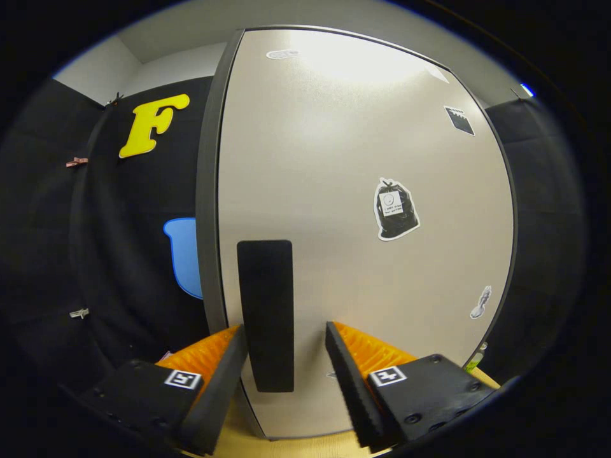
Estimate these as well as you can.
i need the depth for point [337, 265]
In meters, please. 0.153 m.
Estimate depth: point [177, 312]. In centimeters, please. 55.5 cm.
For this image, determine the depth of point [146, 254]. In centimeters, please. 53.9 cm.
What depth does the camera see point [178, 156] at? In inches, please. 21.9 in.
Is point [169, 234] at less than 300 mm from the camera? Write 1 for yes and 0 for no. 0
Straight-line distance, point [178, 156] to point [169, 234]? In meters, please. 0.297 m.
